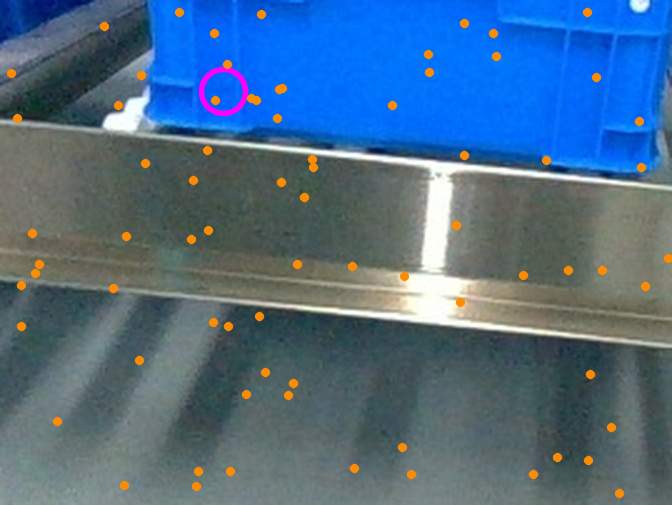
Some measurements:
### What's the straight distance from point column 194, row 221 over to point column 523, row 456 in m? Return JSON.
{"value_m": 0.428}

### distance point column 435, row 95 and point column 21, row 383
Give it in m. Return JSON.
{"value_m": 0.566}

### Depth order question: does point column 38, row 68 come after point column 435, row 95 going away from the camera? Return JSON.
{"value": true}

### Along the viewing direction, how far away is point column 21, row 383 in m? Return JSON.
{"value_m": 0.986}

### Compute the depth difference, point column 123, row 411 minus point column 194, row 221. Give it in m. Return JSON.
{"value_m": 0.354}

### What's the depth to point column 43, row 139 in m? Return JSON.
{"value_m": 0.590}

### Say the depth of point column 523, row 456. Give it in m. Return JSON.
{"value_m": 0.880}

